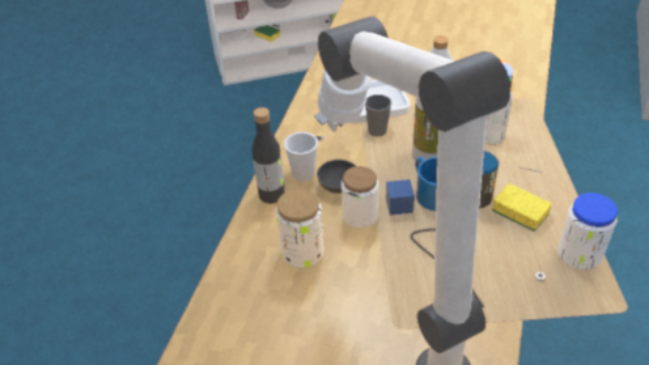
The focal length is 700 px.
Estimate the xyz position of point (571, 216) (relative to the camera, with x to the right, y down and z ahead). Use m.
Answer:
(0.472, 0.065, 1.337)

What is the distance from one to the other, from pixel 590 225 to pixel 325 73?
1.945 feet

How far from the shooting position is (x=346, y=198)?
1.449m

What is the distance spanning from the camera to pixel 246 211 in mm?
1547

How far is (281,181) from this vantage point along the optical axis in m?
1.539

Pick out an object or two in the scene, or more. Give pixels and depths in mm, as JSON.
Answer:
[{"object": "bottle", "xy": [267, 160], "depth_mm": 1474}, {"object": "sponge", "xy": [521, 207], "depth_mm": 1476}, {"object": "jar", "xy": [360, 196], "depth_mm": 1427}]

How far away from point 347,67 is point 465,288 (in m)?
0.363

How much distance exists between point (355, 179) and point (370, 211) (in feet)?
0.261

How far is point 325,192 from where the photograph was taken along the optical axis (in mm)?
1580

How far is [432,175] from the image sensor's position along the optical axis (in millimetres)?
1570

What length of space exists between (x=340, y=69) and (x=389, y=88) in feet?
2.832

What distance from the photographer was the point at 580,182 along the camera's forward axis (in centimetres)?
266.8

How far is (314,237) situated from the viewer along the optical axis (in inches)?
53.95

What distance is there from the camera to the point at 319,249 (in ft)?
4.623

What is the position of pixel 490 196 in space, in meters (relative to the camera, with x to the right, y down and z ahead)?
(0.356, 0.031, 1.507)
